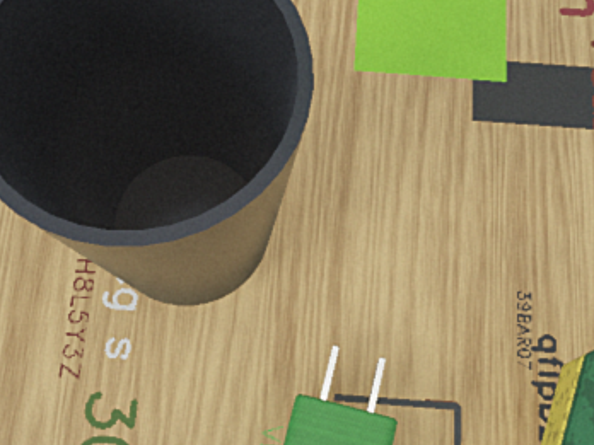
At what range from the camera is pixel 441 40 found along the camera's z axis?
0.905 ft

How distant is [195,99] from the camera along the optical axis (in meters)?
0.230

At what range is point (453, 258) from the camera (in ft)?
0.833

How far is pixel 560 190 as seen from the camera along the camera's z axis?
0.855ft

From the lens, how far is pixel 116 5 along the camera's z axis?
0.632 feet

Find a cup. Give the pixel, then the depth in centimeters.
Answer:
(140, 103), 22.8 centimeters

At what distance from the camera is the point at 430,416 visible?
0.788 ft

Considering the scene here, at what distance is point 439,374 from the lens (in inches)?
9.59

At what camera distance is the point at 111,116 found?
0.741 ft
